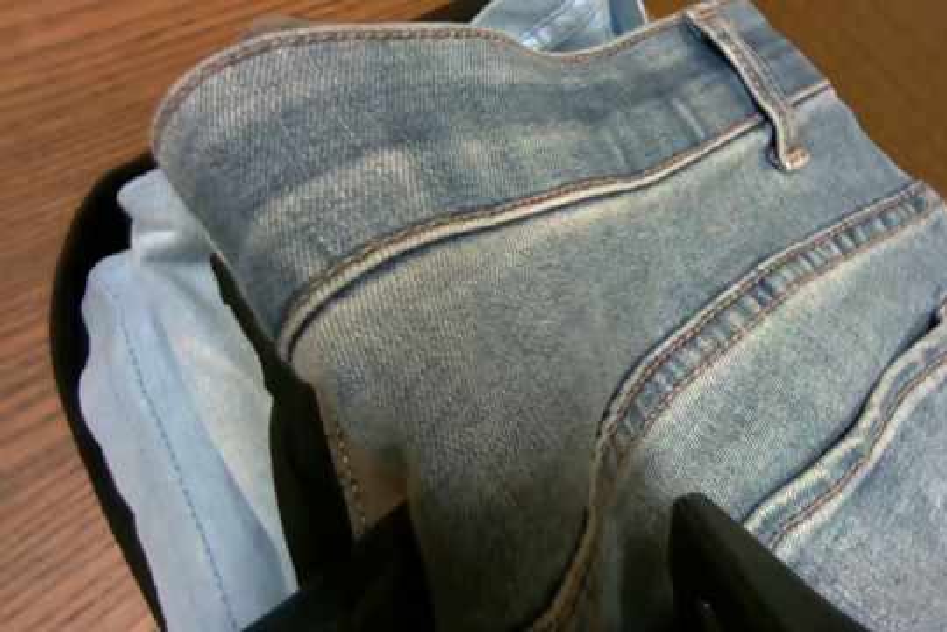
Q: Holding the gripper still, which way must the stitched pocket be shifted, right or left as the camera sees it, to end up at the gripper?
A: left
Q: Would the horizontal pixel coordinate of the centre be smaller than that of the stitched pocket?
A: yes
